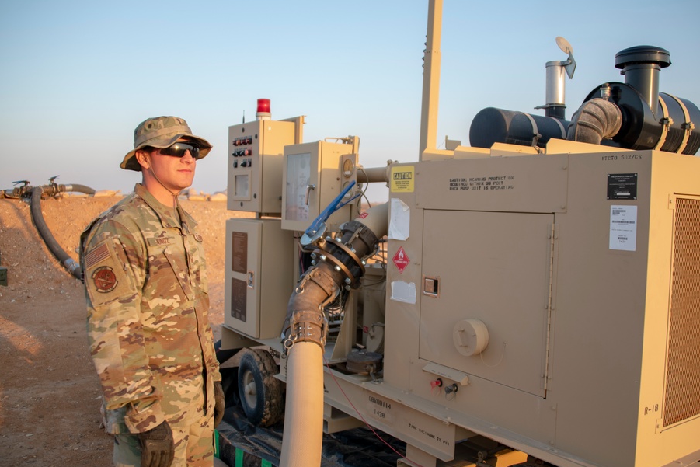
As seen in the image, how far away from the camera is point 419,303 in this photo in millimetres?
4023

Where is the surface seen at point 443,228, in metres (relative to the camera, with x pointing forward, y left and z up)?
(3.86, -0.60, 0.03)

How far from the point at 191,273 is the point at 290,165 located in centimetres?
272

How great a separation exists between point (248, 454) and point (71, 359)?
466 cm

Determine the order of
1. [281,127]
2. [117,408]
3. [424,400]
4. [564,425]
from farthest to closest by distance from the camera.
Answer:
[281,127]
[424,400]
[564,425]
[117,408]

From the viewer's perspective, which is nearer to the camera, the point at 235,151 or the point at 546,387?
the point at 546,387

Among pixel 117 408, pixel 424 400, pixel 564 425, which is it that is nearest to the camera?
pixel 117 408

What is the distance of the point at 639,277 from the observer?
2862 millimetres

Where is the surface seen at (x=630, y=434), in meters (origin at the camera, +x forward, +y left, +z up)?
(2.88, -1.35, -0.97)

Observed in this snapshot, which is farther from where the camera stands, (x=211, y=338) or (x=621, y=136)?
(x=621, y=136)

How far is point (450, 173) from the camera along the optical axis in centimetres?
382

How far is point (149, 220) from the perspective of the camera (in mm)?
2894

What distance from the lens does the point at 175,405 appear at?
2.87 metres

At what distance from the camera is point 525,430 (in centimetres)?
334

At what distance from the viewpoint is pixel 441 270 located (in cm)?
385

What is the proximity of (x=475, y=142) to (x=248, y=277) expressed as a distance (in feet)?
8.51

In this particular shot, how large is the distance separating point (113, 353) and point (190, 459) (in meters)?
0.79

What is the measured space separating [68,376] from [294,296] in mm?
4536

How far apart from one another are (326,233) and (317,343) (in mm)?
1269

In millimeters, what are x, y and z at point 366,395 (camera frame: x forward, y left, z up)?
(4474, -121, -1204)

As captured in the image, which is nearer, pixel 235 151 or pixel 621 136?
pixel 621 136

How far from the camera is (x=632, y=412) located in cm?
288

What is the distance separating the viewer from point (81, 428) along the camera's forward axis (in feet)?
19.3
